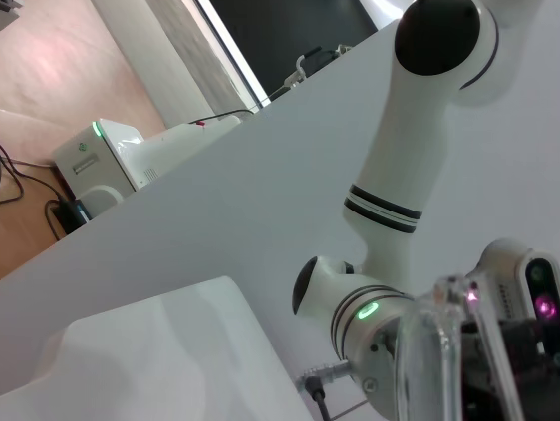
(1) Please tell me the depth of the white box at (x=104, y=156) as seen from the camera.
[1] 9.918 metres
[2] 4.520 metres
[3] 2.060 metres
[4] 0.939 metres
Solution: [3] 2.060 metres
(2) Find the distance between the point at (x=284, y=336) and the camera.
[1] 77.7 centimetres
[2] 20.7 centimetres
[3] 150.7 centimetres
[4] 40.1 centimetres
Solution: [1] 77.7 centimetres
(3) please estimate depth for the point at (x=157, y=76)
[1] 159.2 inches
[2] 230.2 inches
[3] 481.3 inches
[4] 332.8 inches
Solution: [1] 159.2 inches
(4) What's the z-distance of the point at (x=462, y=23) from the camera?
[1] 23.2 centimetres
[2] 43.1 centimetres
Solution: [2] 43.1 centimetres
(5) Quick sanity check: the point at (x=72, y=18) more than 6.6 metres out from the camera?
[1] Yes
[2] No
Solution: [2] No
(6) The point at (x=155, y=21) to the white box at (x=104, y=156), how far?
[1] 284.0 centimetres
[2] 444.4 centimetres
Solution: [1] 284.0 centimetres
